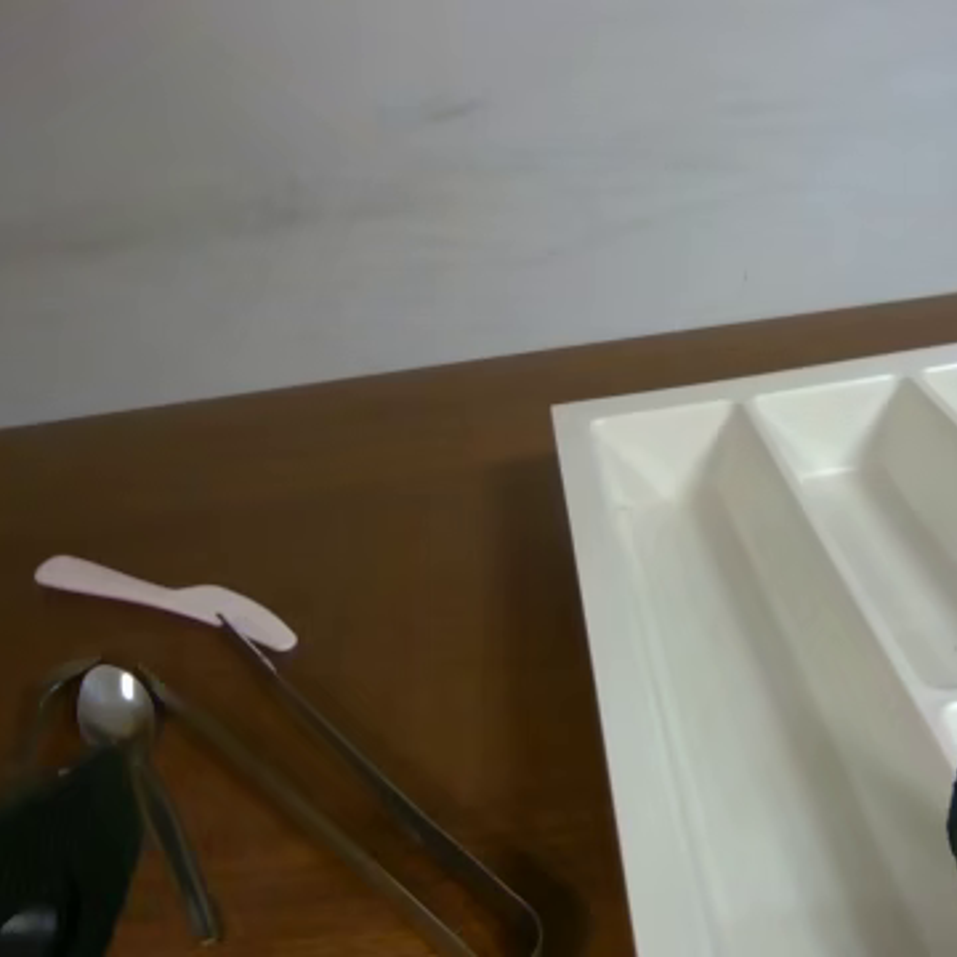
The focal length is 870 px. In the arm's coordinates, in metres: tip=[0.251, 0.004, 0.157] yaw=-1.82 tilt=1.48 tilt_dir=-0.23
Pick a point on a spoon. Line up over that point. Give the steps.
Spoon: pixel (112, 700)
Going straight down, the gripper lands: below the picture
Error right in the picture ≈ -0.196 m
Error up in the picture ≈ 0.183 m
Picture right, in the arm's axes = (cos(yaw), sin(yaw)) = (cos(-1.82), sin(-1.82)) = (-0.247, -0.969)
Picture up, in the arm's axes = (-sin(yaw), cos(yaw)) = (0.969, -0.247)
Move = error right × picture right + error up × picture up = -0.196 × (-0.247, -0.969) + 0.183 × (0.969, -0.247) = (0.226, 0.145) m
New position = tip + move = (0.251, 0.004) + (0.226, 0.145) = (0.477, 0.149) m
Length of the move = √(0.226² + 0.145²) = 0.269 m
Lined up before the move (within 0.02 m)? 0.269 ≥ 0.02, so no
